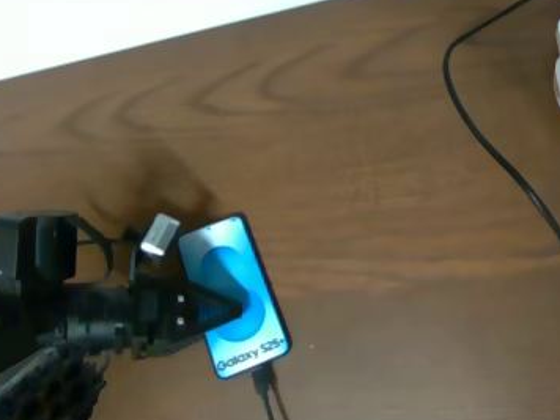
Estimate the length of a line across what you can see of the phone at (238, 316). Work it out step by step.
Actual size ≈ 15.8 cm
Edge pixels: (205, 227), (257, 365)
Apparent size = √((257 − 205)² + (365 − 227)²) = 147 px
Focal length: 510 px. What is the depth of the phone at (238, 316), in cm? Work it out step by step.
Distance = focal length × actual size / apparent size = 510 × 15.8 / 147 = 54.8 cm
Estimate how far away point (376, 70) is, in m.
0.57
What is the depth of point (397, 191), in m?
0.53
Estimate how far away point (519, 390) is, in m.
0.44
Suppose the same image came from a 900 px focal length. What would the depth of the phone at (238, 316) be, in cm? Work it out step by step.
Distance = focal length × actual size / apparent size = 900 × 15.8 / 147 = 96.7 cm
